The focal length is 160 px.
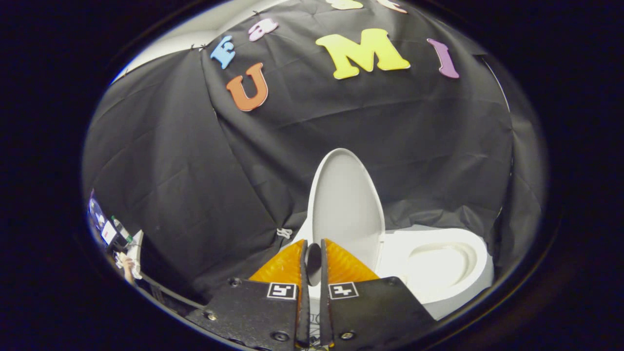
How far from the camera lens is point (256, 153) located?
1110 millimetres

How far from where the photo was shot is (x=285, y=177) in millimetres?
1174

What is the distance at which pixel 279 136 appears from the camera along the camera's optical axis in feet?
3.283

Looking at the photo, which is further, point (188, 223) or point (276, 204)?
point (276, 204)

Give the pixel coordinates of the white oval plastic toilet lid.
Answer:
[345, 204]

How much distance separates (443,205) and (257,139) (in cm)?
147.7

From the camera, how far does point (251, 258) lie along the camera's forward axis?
102.6 cm

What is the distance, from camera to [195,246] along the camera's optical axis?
0.750 meters

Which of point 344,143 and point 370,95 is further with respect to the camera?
point 344,143

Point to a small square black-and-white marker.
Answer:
(282, 291)

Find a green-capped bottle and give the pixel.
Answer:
(122, 228)

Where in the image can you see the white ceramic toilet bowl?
(439,268)

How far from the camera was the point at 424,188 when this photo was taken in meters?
0.882

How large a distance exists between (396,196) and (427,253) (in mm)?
616

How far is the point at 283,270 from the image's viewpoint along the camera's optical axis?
0.087 m

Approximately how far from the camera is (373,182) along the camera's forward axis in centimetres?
98.0

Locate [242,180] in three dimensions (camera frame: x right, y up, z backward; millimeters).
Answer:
(-563, -16, -1096)

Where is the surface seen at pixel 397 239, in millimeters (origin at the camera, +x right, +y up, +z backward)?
(302, -262, -491)

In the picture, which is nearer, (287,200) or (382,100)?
(382,100)

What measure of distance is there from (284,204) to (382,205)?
0.786m

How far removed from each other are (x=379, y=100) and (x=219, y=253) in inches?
61.33
